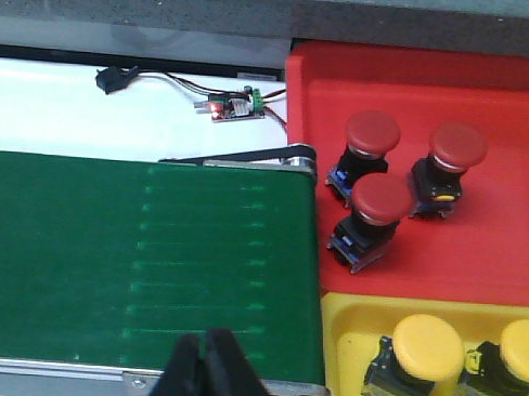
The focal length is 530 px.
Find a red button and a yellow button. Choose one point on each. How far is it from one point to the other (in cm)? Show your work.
Red button: at (372, 130), depth ≈ 37.5 cm
Yellow button: at (427, 346), depth ≈ 29.0 cm
Difference in the image plane ≈ 13.3 cm
Depth difference = 37.5 - 29.0 = 8.5 cm
Total distance = sqrt(difference in the image plane^2 + depth difference^2) = sqrt(13.3^2 + 8.5^2) = 15.8 cm
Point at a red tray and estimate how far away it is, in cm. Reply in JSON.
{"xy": [486, 254], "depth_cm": 40.6}
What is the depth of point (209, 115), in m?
0.493
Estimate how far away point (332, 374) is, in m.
0.335
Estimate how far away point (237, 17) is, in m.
0.459
